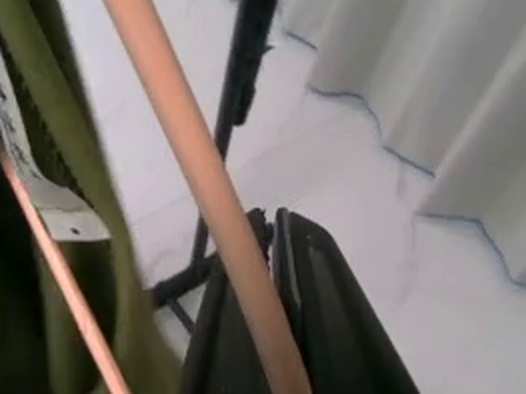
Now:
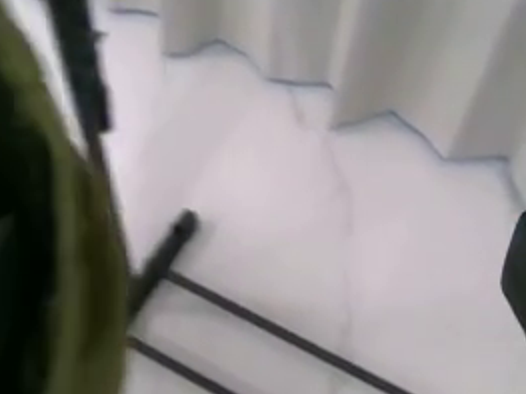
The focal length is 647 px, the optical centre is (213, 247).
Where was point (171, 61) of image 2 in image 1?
[311, 94]
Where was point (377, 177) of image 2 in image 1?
[445, 267]
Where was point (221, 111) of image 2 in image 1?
[335, 154]
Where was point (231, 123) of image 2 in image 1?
[339, 168]
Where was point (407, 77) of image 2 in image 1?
[509, 192]
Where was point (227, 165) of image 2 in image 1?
[320, 201]
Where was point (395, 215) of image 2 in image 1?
[447, 305]
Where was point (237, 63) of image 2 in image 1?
[365, 120]
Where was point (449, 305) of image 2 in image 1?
out of view
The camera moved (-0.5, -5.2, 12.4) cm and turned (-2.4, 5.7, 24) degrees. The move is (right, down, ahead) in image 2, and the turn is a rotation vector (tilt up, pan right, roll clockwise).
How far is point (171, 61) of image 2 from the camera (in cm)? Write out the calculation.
In image 1: (311, 94)
Lens distortion: small
Corrected for the turn = (311, 94) rotated by (2.4, -5.7, -24) degrees = (172, 53)
Shift in y = 53 - 61 = -8 px, too small to triangulate
Depth by eye ~ 147.0 cm
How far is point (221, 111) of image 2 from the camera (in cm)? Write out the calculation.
In image 1: (335, 154)
Lens distortion: small
Corrected for the turn = (335, 154) rotated by (2.4, -5.7, -24) degrees = (218, 100)
Shift in y = 100 - 111 = -11 px
Pixels from centre = 100 - 247 = -147 px
Depth = (focal length * move down - pixels from centre * move ahead) / shift = (647 * (-5.2) - (-147) * 12.4) / (-11) = (-3364.4 - (-1822.8)) / (-11) = -1541.6 / (-11) = 140.1 cm
